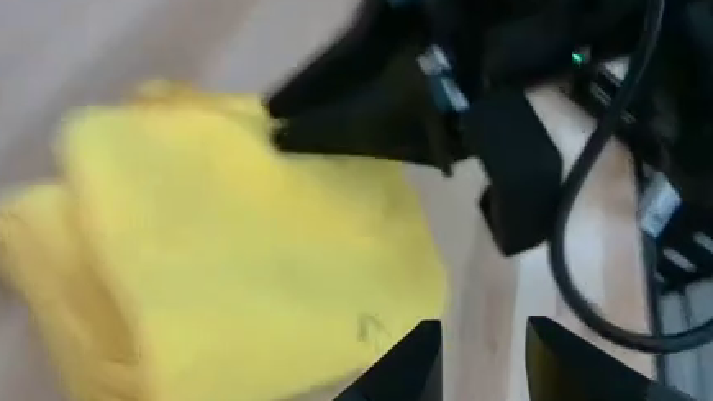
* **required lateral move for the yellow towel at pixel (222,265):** left
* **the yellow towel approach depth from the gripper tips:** 3.4 inches
